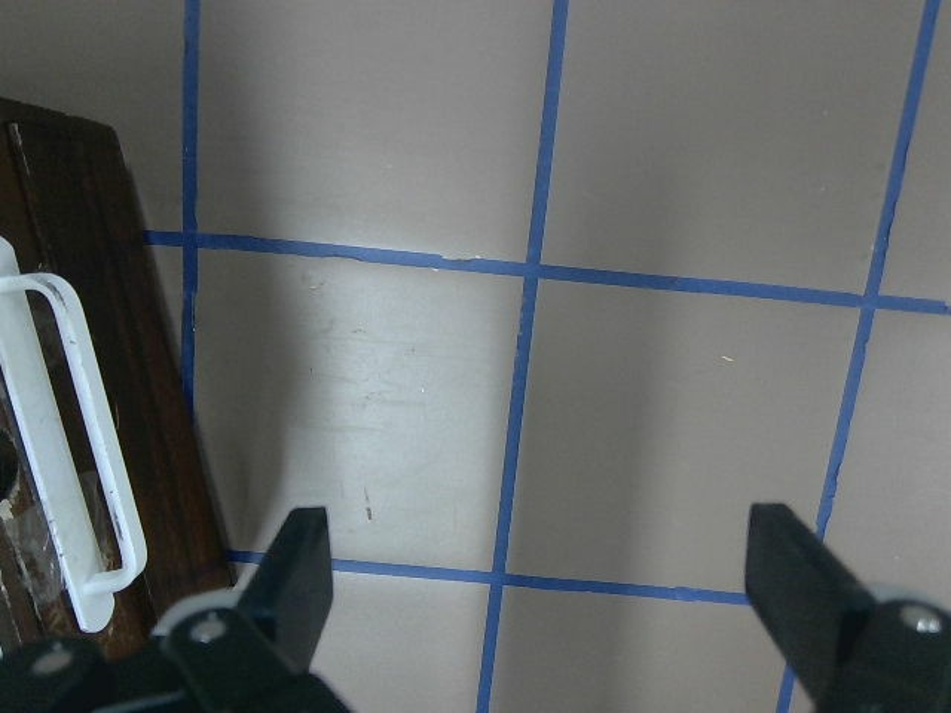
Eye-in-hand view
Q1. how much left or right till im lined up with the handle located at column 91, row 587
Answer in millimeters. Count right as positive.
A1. -213

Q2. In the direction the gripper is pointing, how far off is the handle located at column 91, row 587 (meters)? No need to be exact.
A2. 0.16

